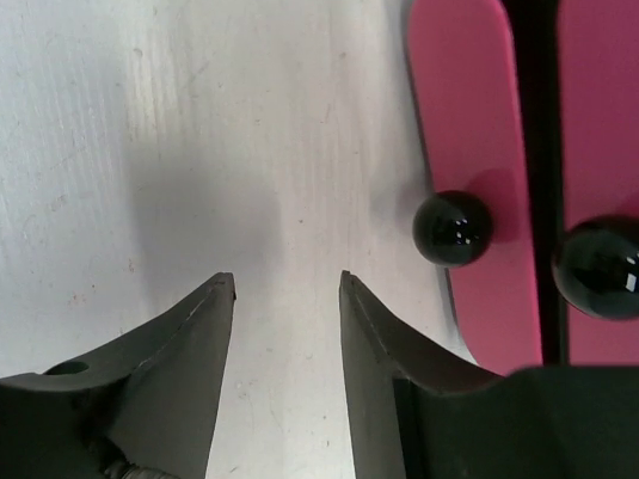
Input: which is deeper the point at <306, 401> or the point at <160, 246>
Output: point at <306, 401>
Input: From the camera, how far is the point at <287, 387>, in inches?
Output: 8.3
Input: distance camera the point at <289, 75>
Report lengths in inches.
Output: 6.8
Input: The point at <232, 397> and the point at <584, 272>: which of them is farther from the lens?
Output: point at <232, 397>
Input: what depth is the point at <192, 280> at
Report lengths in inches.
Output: 7.0
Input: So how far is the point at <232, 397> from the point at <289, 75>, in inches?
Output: 5.2
